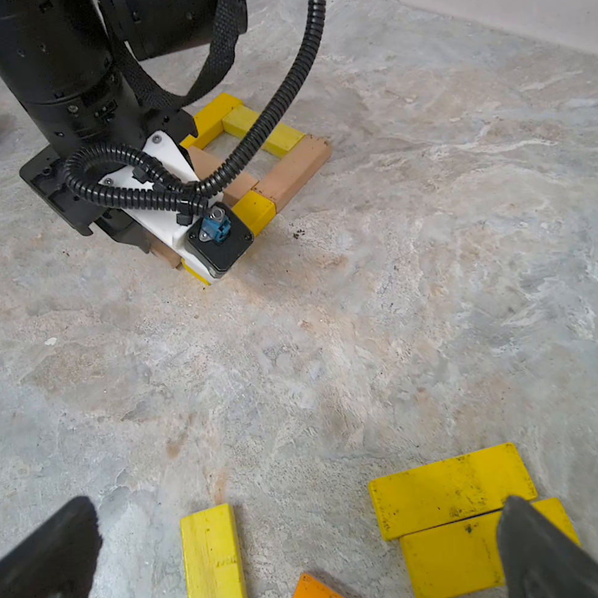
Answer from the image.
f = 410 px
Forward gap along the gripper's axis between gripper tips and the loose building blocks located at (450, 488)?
To be level with the loose building blocks located at (450, 488), the gripper must still advance 100 mm.
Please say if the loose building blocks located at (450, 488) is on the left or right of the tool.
Compared with the jaws, the loose building blocks located at (450, 488) is off to the right.
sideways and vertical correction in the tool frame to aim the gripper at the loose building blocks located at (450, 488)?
The alignment correction needed for the loose building blocks located at (450, 488) in gripper coordinates is 92 mm right and 119 mm down.
